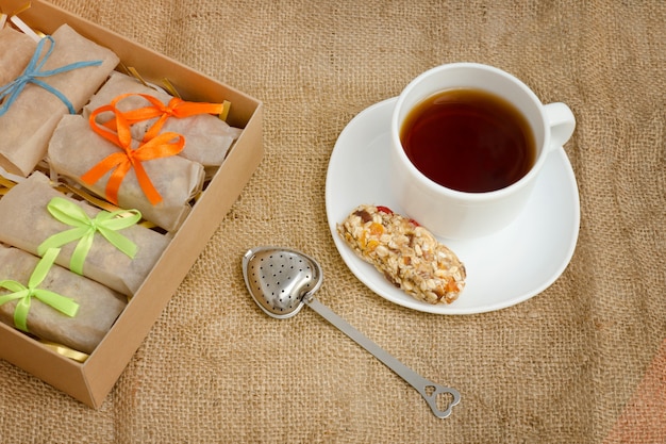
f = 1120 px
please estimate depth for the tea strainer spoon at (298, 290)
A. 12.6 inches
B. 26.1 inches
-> B. 26.1 inches
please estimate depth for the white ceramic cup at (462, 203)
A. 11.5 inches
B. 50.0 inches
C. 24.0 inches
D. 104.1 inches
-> C. 24.0 inches
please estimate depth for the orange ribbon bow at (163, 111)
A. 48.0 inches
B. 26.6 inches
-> B. 26.6 inches
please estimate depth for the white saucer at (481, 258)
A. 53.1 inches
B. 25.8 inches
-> B. 25.8 inches
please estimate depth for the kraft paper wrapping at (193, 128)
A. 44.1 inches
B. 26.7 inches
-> B. 26.7 inches
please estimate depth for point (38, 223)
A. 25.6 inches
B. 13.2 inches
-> A. 25.6 inches
